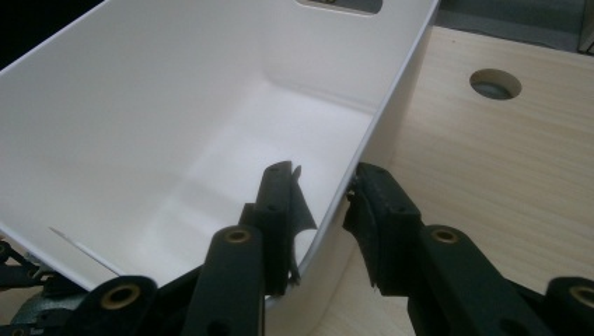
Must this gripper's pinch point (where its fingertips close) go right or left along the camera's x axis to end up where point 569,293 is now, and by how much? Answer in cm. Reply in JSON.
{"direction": "right", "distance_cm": 4.2}

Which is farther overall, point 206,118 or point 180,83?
point 206,118

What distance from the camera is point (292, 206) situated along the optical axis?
82 mm

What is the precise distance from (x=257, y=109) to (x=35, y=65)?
0.587ft

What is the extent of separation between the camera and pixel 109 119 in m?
0.220

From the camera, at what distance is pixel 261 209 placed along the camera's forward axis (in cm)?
7.5

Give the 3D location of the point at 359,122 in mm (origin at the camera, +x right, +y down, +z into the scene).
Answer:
(61, -44, 296)

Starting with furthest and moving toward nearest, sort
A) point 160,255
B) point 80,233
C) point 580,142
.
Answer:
point 580,142 → point 160,255 → point 80,233

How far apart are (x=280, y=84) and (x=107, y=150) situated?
0.180m

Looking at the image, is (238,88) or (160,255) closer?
(160,255)

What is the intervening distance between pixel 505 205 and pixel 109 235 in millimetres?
311

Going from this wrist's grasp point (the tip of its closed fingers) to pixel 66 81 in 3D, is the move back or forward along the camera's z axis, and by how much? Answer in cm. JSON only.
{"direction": "forward", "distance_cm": 7.8}

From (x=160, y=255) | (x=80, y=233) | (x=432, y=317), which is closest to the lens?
(x=432, y=317)

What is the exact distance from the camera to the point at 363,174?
9.3 cm

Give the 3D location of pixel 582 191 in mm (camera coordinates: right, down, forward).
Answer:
(226, 19, 240)

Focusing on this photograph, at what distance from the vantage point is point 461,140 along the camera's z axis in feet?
0.911

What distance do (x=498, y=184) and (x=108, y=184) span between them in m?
0.310

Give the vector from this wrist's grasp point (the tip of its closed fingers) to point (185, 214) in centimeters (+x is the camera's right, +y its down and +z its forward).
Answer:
(-10.2, 3.3, 14.4)

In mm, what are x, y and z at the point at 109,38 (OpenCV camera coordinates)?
(-126, -87, 204)

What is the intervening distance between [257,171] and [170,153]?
0.078 metres

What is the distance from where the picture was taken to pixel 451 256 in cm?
6.2

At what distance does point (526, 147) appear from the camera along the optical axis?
0.267m

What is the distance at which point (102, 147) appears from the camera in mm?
221

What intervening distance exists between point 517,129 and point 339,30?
0.614 feet

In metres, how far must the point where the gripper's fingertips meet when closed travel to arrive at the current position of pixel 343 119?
0.198

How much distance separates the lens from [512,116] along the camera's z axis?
0.943 feet

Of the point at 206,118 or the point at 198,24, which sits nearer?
the point at 198,24
